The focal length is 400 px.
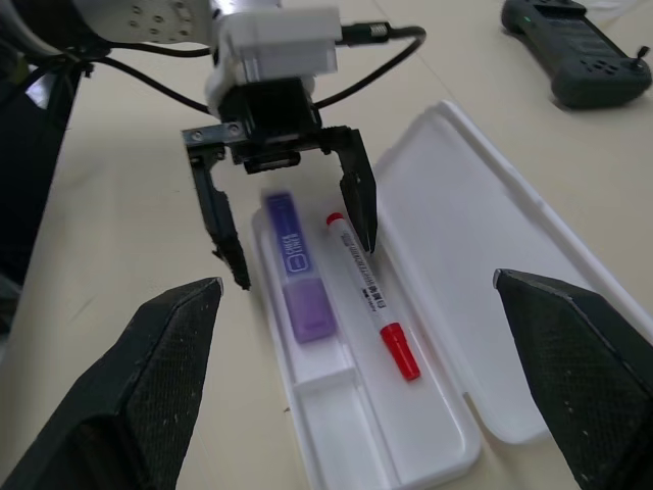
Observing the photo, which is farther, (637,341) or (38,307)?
(38,307)

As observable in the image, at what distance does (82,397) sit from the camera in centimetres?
5.8

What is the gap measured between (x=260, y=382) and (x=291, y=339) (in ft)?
0.101

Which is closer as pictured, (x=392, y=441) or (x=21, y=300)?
(x=392, y=441)

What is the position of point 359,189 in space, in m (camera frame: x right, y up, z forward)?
(0.026, 0.035, 0.261)

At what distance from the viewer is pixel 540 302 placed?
3.28 inches

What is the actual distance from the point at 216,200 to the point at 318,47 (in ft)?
0.317

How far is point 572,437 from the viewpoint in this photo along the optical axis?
72 mm

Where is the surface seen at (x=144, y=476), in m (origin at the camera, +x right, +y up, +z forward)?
(-0.027, -0.036, 0.061)

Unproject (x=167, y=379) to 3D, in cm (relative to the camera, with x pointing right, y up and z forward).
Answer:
(-2.6, -2.3, 6.9)

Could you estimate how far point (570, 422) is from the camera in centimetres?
7.2

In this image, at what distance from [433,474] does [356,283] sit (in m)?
0.116

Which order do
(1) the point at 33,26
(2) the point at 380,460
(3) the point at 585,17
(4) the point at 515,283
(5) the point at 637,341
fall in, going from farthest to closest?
(3) the point at 585,17 > (1) the point at 33,26 > (2) the point at 380,460 > (4) the point at 515,283 > (5) the point at 637,341

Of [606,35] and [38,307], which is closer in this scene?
[38,307]

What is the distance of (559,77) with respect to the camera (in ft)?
1.283

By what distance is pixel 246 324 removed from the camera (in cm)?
26.0

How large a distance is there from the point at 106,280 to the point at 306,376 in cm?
15.8

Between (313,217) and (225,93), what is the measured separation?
4.47 inches

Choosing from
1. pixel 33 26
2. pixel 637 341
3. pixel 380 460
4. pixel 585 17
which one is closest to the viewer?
pixel 637 341

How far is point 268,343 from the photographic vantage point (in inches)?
9.89

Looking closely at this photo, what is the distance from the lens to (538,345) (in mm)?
84

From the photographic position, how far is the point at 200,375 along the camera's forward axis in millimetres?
86

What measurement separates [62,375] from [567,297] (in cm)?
26.9
